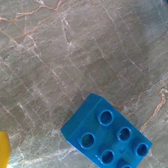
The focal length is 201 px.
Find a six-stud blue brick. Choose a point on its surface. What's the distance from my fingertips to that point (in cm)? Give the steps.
Where the fingertips would meet: at (89, 141), depth ≈ 9.4 cm
Six-stud blue brick: at (106, 138), depth ≈ 11.5 cm
Forward = object depth − fingertip depth = 11.5 − 9.4 = 2.1 cm
Right of the fingertips ≈ 1.0 cm
Down from the fingertips ≈ 0.6 cm
Total distance = √(forward² + right² + down²) = √(2.1² + 1.0² + 0.6²) = 2.4 cm
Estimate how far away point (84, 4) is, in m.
0.13
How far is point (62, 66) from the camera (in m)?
0.13
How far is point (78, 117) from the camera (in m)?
0.12
